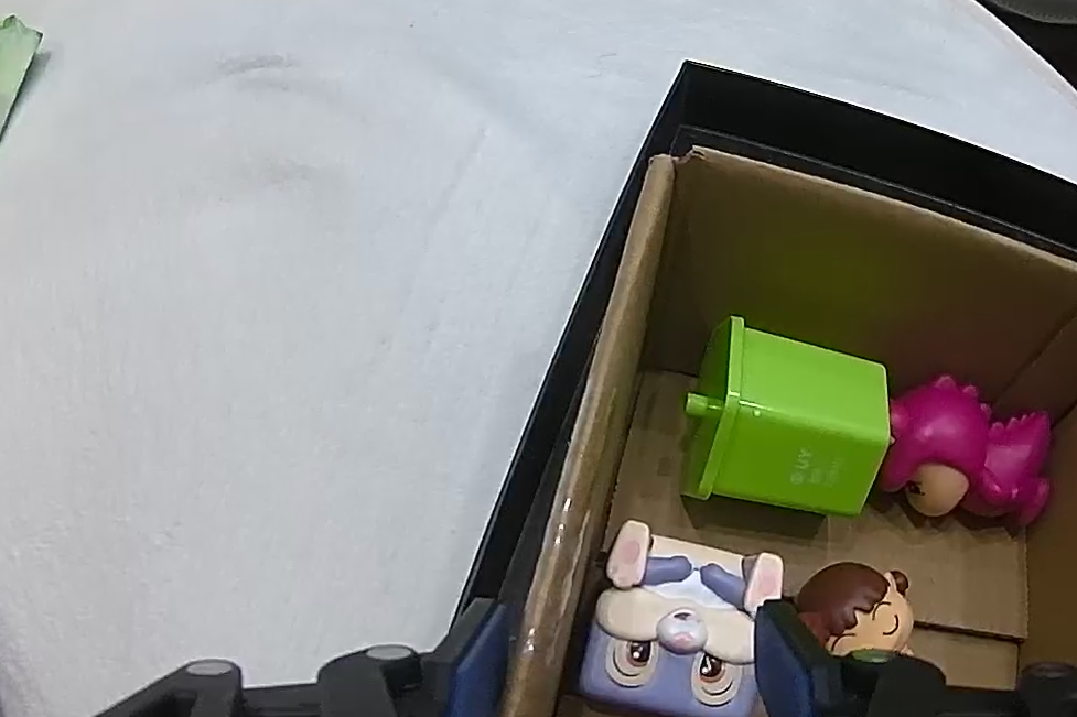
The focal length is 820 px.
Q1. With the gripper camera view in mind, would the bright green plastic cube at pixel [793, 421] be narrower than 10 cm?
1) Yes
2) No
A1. 1)

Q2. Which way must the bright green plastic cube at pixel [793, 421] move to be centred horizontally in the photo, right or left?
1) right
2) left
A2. 2)

